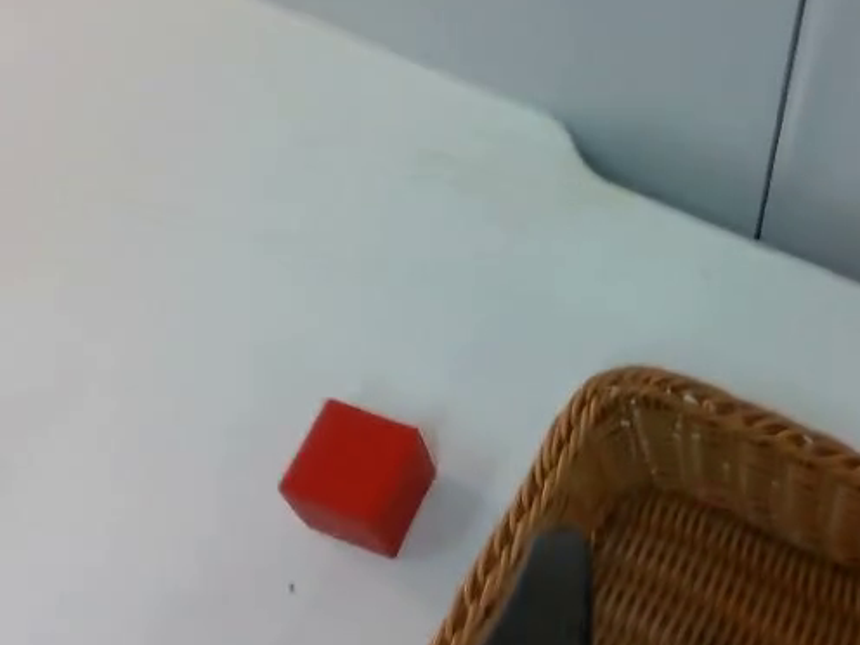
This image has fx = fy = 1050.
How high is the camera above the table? 48.2 cm.
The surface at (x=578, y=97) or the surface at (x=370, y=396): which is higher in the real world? The surface at (x=578, y=97).
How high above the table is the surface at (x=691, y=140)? 2.3 cm.
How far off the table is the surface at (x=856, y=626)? 1.5 cm.
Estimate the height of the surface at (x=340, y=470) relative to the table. 4.9 cm.
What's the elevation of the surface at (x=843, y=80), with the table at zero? 10.5 cm.
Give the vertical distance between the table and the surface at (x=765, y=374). 0.0 cm.
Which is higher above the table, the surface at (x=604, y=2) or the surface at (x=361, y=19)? The surface at (x=604, y=2).
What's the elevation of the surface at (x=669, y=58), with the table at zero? 8.0 cm.
